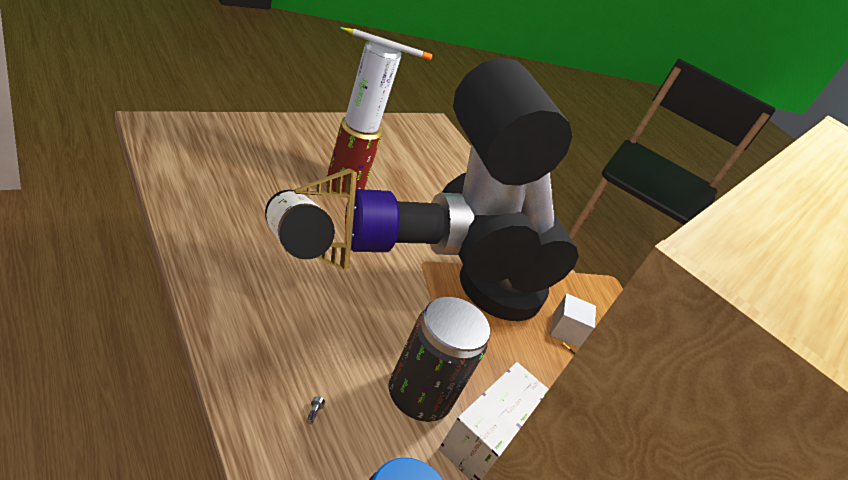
Question: the depth at the jar at [439, 358]?
[A] 34.5 centimetres [B] 133.6 centimetres [C] 67.9 centimetres
Answer: C

Question: Camera distance of the block at [573, 320]?
[A] 91.1 centimetres [B] 162.3 centimetres
Answer: A

Question: For this image, determine the depth of the bottle at [299, 224].
[A] 65.9 centimetres [B] 130.3 centimetres
Answer: A

Question: Guess how far the bolt at [316, 406] is from the lens.
[A] 186.7 centimetres [B] 302.1 centimetres [C] 71.4 centimetres [D] 115.4 centimetres
Answer: C

Question: Give me the range from the camera to point [583, 264].
[A] 459.2 centimetres [B] 276.4 centimetres [C] 100.1 centimetres [D] 166.4 centimetres
Answer: B

Question: Point [468, 241] closer than point [576, 9]?
[A] Yes [B] No
Answer: A

